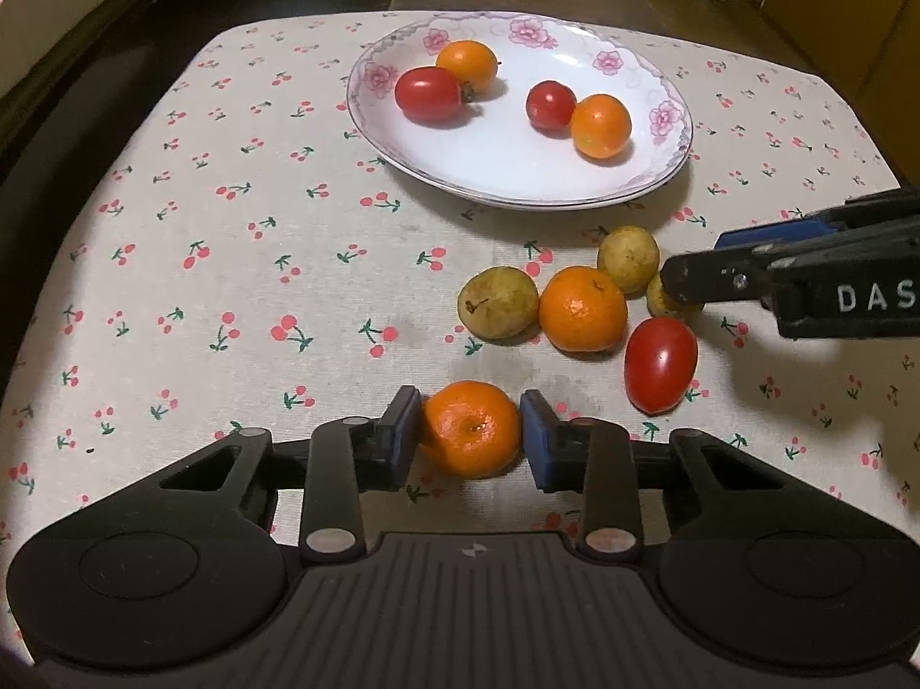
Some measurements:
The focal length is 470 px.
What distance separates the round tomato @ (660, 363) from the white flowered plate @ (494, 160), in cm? Close to 13.3cm.
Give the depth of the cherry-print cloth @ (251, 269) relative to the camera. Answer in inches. Estimated at 7.8in.
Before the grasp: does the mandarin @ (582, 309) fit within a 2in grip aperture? yes
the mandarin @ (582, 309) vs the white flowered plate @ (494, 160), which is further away That would be the white flowered plate.
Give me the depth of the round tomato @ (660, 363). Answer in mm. Around 163mm.
